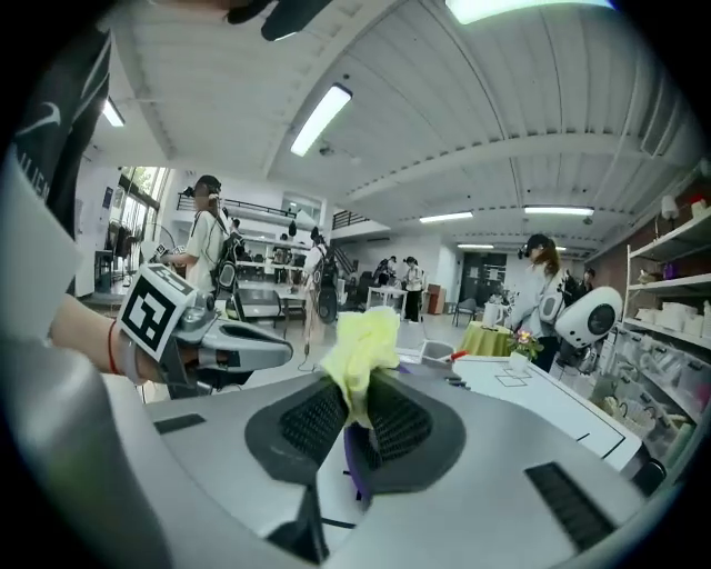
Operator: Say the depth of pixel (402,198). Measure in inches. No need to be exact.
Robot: It's 136 in away.
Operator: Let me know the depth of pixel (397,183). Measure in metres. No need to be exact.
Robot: Around 2.63 m.
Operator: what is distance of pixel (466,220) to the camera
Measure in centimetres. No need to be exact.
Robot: Somewhere near 386 cm.
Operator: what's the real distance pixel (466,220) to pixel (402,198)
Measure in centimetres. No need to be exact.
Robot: About 193 cm, straight-line.
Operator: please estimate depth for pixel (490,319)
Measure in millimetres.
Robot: The depth is 1464 mm.
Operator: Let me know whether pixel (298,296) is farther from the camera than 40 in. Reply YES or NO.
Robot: YES
